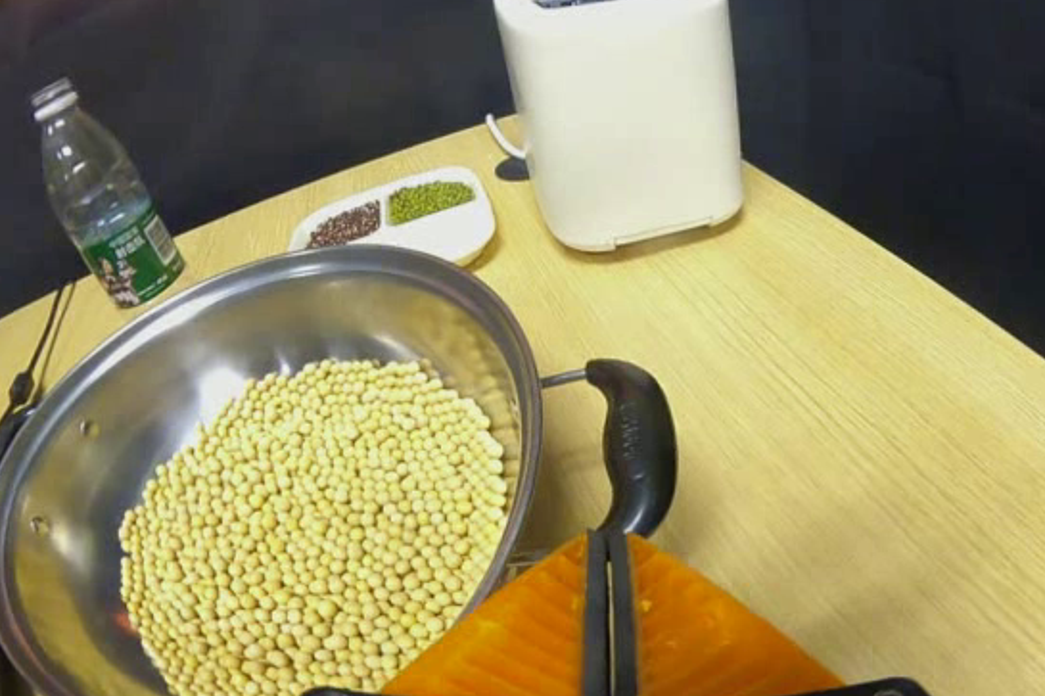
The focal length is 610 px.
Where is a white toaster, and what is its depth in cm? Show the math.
Position in the image: (622, 108)
Endpoints: (520, 122), (736, 94)
Size in pixels = sqrt((736 - 520)**2 + (122 - 94)**2) = 218 px
True size ~ 11.7 cm
Depth = focal length * true size / size in pixels = 610 * 11.7 / 218 = 32.7 cm
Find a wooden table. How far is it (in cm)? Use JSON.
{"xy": [904, 434], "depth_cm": 21.3}
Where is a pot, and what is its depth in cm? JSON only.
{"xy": [137, 415], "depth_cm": 23.2}
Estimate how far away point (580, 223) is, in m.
0.342
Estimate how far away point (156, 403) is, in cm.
24.1
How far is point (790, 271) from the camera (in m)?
0.318
